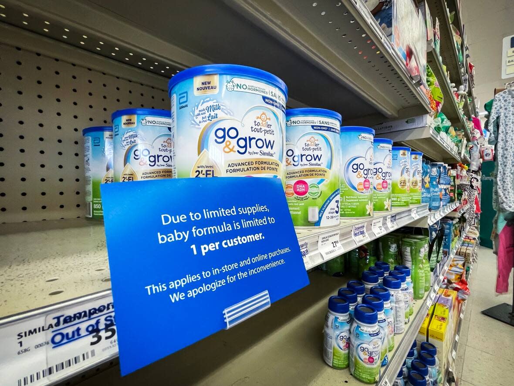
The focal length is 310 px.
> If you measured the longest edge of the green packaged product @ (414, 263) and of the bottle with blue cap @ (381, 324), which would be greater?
The green packaged product.
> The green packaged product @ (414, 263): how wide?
~57 millimeters.
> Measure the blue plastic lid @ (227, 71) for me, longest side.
~120 millimeters.
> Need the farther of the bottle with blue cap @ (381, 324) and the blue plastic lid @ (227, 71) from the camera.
The bottle with blue cap.
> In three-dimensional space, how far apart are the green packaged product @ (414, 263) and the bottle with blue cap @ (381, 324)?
~401 millimeters.
